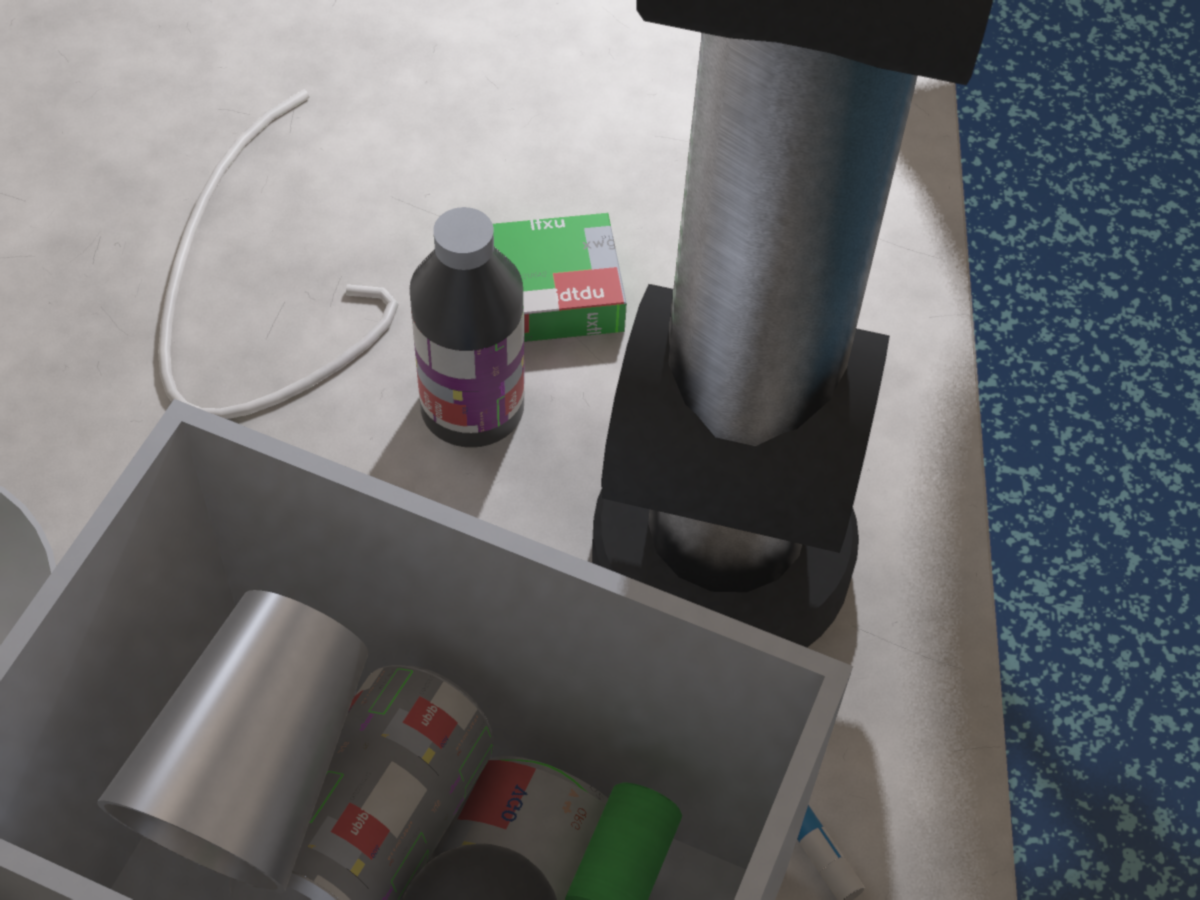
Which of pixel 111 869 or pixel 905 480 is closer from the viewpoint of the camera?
pixel 111 869

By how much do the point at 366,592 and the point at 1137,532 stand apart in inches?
50.24

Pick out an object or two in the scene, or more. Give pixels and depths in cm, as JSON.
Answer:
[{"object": "bottle", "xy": [468, 333], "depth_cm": 91.3}]

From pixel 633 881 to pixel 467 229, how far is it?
0.332 m

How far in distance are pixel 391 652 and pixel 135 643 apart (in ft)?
0.398

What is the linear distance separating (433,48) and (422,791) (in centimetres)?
58.7

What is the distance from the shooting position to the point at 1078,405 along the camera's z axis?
1.972 m

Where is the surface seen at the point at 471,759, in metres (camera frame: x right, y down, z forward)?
(-0.056, 0.135, 0.780)

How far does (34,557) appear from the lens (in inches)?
35.82

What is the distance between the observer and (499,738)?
34.07 inches

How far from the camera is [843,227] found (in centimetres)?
69.2

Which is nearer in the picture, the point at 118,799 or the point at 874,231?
the point at 118,799

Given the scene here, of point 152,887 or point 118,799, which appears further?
point 152,887

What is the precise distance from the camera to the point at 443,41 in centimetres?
117.8

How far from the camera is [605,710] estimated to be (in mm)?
790

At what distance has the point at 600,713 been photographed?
0.795m

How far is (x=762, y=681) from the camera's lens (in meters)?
0.708

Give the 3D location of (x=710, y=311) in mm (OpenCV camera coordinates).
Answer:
(46, -58, 744)
